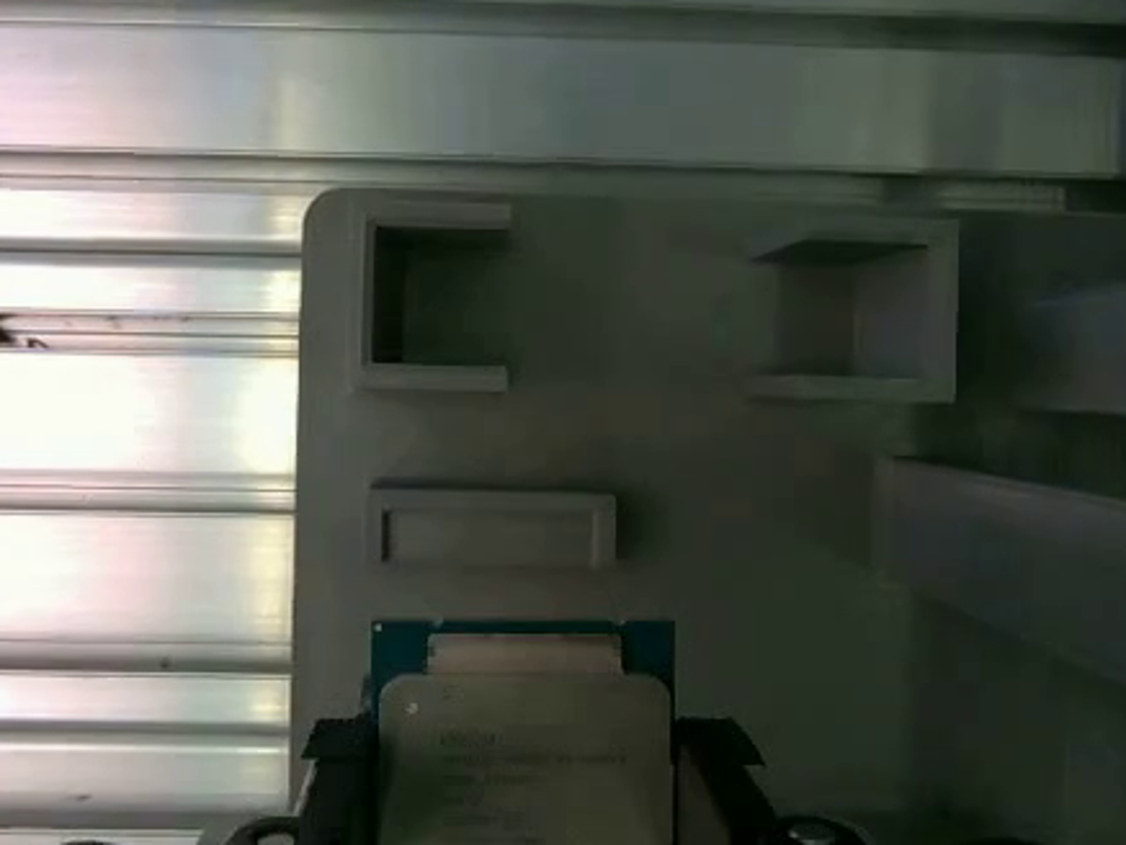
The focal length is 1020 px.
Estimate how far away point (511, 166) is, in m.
0.253
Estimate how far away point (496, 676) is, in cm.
14.5
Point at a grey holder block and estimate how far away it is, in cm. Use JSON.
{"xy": [861, 287], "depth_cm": 24.3}
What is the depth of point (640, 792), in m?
0.141
